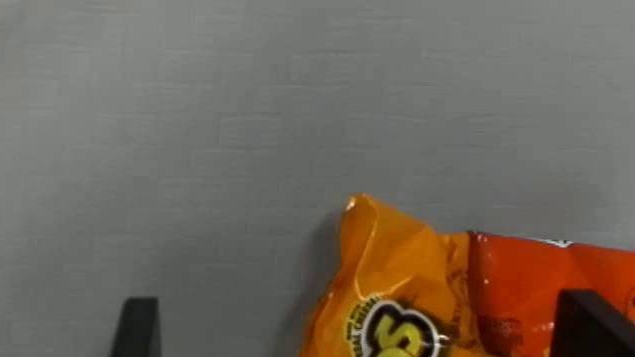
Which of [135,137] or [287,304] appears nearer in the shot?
[135,137]

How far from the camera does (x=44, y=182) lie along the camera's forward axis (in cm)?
18.1

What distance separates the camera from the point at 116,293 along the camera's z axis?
195mm

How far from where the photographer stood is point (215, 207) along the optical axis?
0.639ft

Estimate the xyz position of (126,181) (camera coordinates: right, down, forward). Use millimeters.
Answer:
(-50, 1, 186)

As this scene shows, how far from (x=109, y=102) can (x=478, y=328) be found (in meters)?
0.112

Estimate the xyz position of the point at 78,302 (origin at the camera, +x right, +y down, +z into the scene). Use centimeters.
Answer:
(-6.6, 3.4, 19.3)

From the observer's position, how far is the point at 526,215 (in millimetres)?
217

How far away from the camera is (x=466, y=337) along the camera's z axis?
0.623ft

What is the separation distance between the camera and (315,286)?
0.209 m

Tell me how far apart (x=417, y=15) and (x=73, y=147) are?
0.093m

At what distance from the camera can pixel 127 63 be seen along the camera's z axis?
0.584ft

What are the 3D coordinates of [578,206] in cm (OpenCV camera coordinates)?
(7.3, 0.9, 22.0)

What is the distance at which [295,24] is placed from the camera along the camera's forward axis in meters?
0.185

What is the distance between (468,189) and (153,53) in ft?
0.308

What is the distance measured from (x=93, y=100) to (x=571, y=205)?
0.136 metres

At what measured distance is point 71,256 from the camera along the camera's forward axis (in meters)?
0.189

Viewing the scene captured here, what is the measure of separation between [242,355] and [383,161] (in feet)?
0.227

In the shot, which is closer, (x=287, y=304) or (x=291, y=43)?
(x=291, y=43)

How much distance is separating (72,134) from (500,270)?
12.0cm
